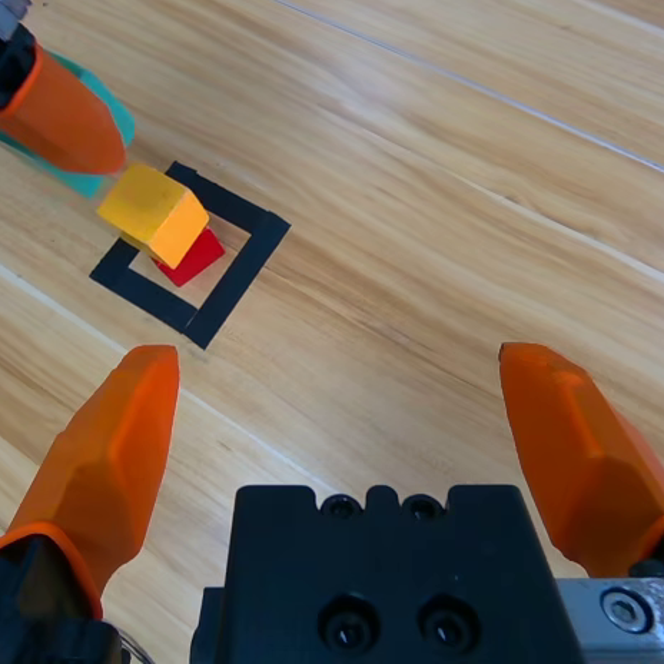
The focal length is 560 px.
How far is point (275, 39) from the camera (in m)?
0.423
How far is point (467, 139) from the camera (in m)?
0.383
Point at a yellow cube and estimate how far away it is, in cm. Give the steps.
Position in the image: (160, 216)
Edge pixels: (117, 184), (194, 241)
Size in the image = sqrt((194 - 117)**2 + (241 - 184)**2) = 96 px
True size ~ 5.2 cm
Distance = focal length * true size / size in the image = 560 * 5.2 / 96 = 30.3 cm
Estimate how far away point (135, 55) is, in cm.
43.5
